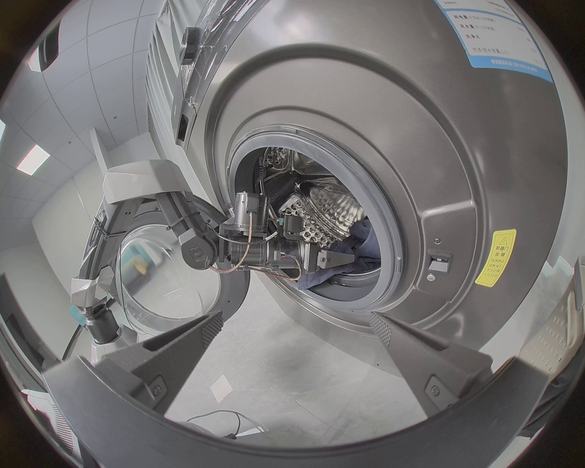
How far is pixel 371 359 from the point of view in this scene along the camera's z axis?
32.5 cm

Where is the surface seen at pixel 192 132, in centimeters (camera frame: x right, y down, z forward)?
(-20.1, -20.0, 25.1)

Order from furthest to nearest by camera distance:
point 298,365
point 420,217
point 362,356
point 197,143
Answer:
point 298,365, point 362,356, point 197,143, point 420,217

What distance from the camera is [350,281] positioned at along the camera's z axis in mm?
305

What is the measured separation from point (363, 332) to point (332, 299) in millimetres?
93

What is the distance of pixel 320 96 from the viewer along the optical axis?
9.7 centimetres

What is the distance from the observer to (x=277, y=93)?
0.12 m

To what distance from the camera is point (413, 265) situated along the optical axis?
127 millimetres

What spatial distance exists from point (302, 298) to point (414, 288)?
0.28m

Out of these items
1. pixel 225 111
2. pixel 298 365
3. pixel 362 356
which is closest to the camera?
pixel 225 111

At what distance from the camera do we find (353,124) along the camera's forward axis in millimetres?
98

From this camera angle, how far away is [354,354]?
39.0 cm

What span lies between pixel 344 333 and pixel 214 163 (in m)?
0.47

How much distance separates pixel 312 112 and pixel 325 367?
0.63 m

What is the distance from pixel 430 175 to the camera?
0.08m

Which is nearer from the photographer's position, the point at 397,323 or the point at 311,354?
the point at 397,323

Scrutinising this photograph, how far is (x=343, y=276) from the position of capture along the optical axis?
325 millimetres

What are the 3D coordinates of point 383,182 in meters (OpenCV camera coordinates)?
(0.070, -0.039, 0.110)

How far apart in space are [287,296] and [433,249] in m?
0.40

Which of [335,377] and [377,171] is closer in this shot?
[377,171]

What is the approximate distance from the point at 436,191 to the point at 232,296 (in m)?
0.48

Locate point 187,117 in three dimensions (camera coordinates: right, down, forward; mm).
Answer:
(-197, -217, 222)

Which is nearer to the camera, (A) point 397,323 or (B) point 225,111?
(A) point 397,323
